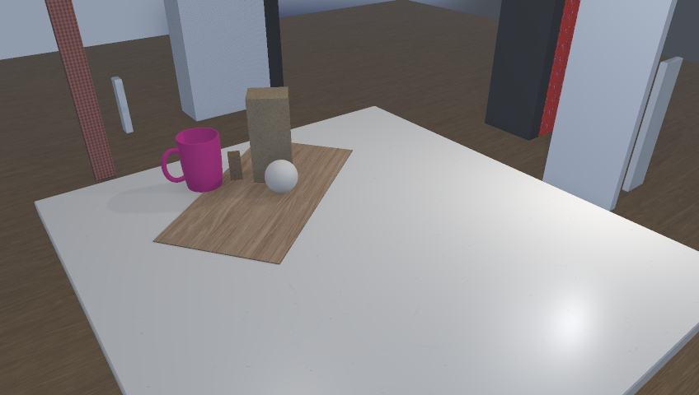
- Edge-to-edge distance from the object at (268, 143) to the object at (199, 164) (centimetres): 6.0
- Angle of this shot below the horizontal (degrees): 31
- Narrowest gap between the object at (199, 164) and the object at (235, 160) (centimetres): 1.2
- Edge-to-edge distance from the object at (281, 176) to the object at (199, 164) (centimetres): 9.4
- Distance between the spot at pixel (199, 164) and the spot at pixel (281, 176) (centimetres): 16.4
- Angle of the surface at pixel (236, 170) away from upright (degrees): 0
